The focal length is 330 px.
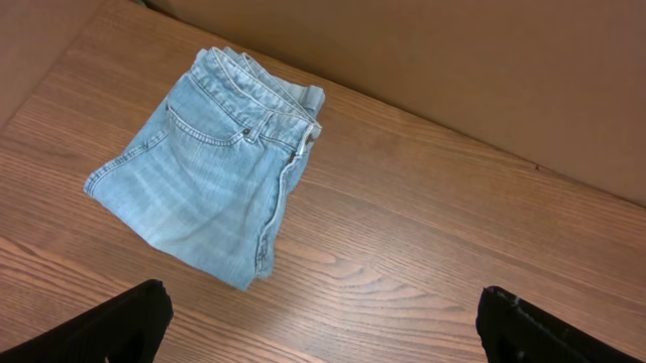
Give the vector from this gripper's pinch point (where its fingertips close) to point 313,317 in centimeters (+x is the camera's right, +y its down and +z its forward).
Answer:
(-1.2, 13.5, 31.5)

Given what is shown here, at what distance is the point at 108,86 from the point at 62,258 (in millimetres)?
242

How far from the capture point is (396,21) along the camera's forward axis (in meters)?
0.360

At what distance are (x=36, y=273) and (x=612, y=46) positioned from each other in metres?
0.645

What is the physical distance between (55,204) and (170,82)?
0.723 ft

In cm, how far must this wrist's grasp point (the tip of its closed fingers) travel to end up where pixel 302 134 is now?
30.1

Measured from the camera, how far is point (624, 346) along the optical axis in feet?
1.496

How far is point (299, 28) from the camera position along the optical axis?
435 mm

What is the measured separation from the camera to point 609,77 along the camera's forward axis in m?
0.321

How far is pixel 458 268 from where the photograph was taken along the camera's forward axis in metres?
0.456

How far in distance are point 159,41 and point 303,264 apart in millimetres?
401

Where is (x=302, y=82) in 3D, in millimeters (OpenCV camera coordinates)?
(-34, -157, 512)

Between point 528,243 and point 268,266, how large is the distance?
0.381 m

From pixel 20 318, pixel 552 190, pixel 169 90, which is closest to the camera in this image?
pixel 20 318

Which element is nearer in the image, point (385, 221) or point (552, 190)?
point (385, 221)

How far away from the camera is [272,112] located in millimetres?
415

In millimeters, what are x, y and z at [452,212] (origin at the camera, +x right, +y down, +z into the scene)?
(189, 44, 482)

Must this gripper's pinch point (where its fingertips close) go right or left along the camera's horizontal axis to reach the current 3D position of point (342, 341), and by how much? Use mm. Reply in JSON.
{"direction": "right", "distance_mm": 24}

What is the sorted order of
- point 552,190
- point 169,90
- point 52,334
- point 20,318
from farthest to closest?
point 552,190, point 169,90, point 20,318, point 52,334

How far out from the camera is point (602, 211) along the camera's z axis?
0.519 m

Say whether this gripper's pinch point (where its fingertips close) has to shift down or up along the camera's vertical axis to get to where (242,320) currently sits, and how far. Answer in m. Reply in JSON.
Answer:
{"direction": "down", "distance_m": 0.134}

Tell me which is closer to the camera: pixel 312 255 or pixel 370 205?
pixel 312 255

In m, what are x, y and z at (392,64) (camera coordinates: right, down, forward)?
(0.089, -0.156, 0.430)

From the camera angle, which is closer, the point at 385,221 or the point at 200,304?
the point at 200,304

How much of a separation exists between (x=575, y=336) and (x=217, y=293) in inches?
15.70

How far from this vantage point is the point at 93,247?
398 millimetres

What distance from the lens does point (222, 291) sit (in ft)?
1.326
